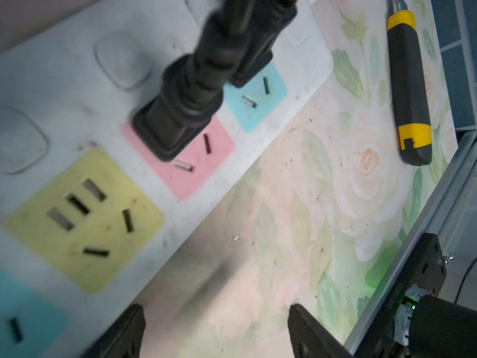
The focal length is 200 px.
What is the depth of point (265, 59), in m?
0.092
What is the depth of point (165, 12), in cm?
8.2
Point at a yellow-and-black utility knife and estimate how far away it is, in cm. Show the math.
Position in the image: (408, 86)
Opposite edges: (391, 84), (424, 80)
Size in the image = sqrt((424 - 391)^2 + (84 - 80)^2) = 33 px
Real size ≈ 3.1 cm
Distance from the camera = focal length * real size / size in the image = 200 * 3.1 / 33 = 18.8 cm
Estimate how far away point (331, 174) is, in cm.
16.3
